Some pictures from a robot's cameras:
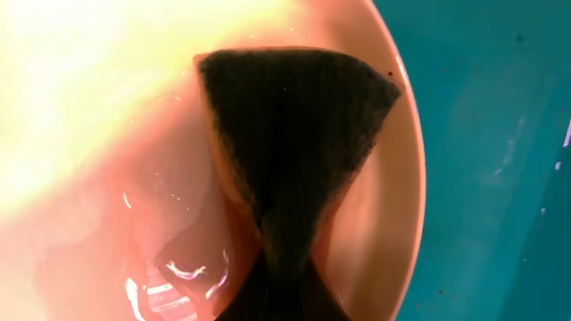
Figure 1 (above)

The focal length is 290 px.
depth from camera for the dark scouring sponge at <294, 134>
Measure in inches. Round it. 3 inches
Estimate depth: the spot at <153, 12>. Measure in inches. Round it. 4 inches
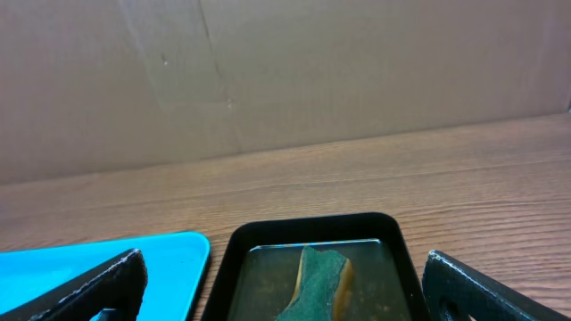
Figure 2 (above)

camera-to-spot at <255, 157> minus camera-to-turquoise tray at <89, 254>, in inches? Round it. 9 inches
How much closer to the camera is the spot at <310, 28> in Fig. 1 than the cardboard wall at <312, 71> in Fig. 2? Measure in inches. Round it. 18 inches
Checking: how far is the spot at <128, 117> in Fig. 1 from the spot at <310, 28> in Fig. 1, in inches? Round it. 3 inches
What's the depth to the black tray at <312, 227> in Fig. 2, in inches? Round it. 13 inches
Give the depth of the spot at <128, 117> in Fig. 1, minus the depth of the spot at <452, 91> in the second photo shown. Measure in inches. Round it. -18 inches
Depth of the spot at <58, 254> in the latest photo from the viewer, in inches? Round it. 17 inches
